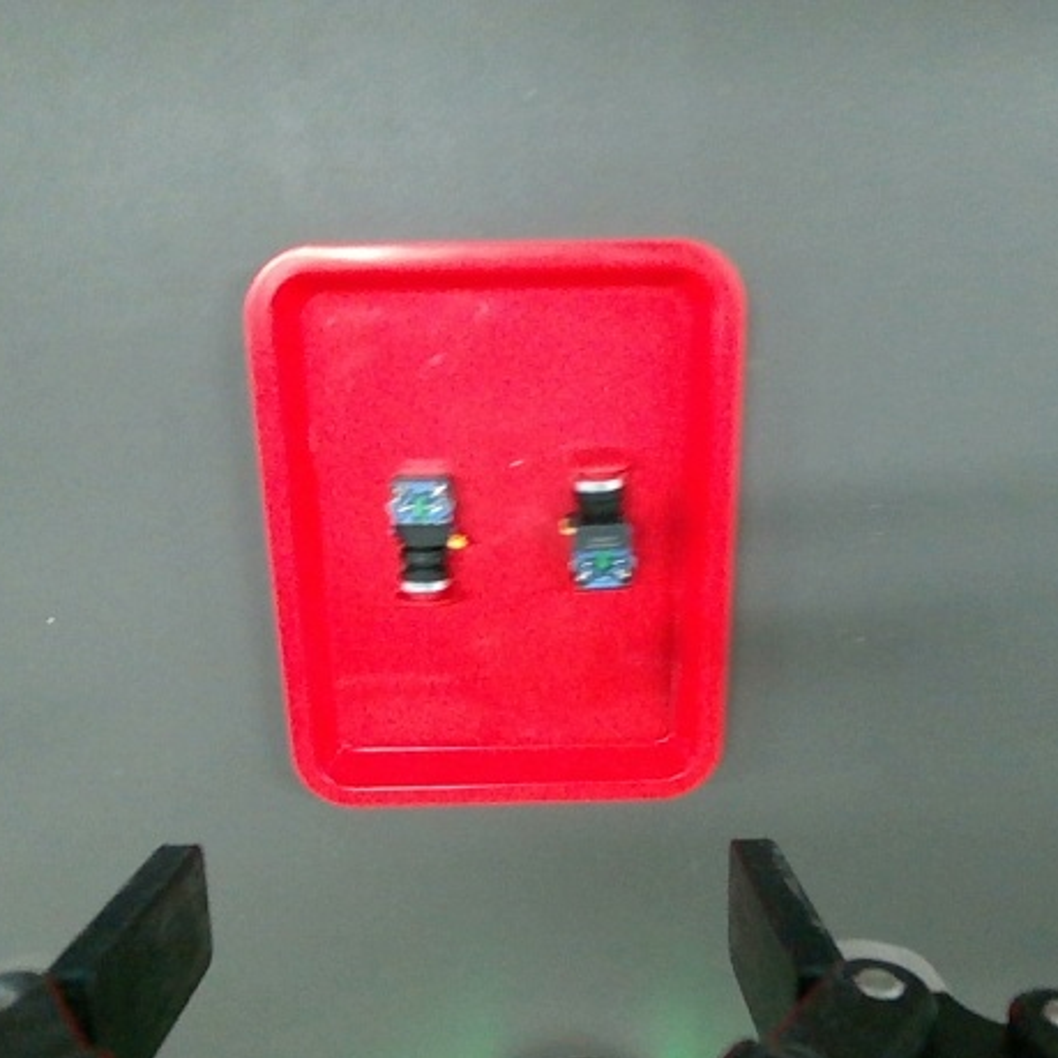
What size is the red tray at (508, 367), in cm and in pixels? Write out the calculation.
Actual size ≈ 33.8 cm
Edge pixels: (493, 242), (506, 797)
Size in the image = sqrt((506 - 493)^2 + (797 - 242)^2) = 555 px
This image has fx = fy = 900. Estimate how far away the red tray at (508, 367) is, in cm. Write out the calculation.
Depth = focal length * actual size / size in the image = 900 * 33.8 / 555 = 54.8 cm
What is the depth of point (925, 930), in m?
0.636
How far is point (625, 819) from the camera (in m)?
0.603
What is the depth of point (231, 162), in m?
0.477
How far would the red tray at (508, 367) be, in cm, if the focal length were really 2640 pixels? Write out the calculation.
Depth = focal length * actual size / size in the image = 2640 * 33.8 / 555 = 160.8 cm
